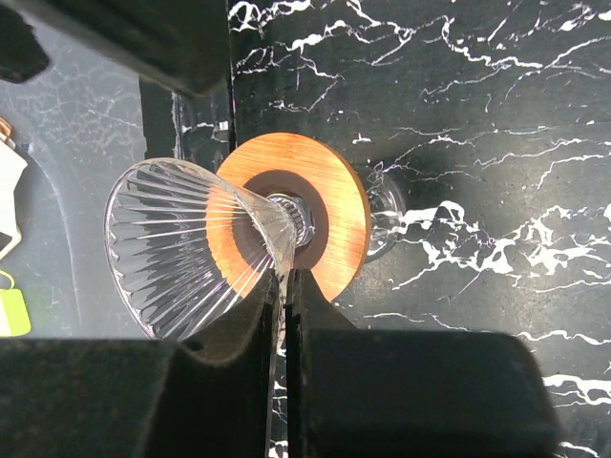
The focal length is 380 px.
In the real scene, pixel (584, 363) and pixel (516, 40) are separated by 24.5 centimetres, point to point.
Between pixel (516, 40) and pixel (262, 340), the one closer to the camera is pixel (262, 340).
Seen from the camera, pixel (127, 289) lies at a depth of 17.5 centimetres.
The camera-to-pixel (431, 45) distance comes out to 29.6 centimetres.
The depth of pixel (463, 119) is 29.3 centimetres.
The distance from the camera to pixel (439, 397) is 3.1 centimetres.
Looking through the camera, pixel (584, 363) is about 27.8 centimetres away.
